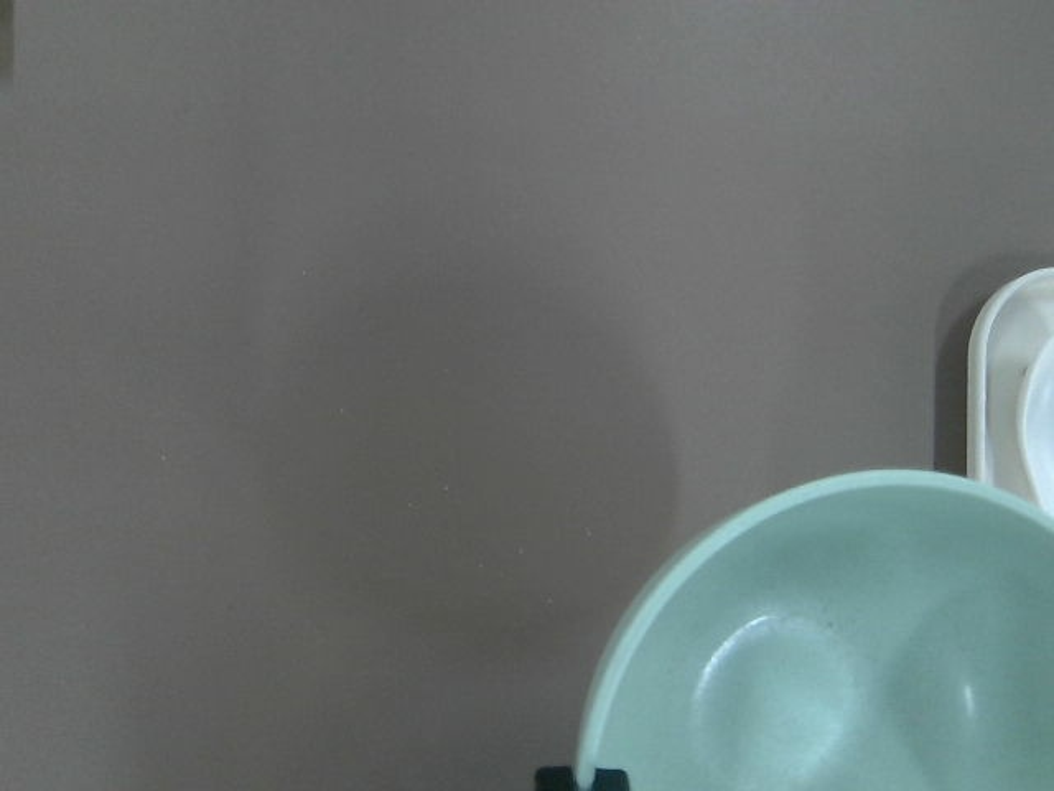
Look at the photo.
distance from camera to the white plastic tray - 11.6 in
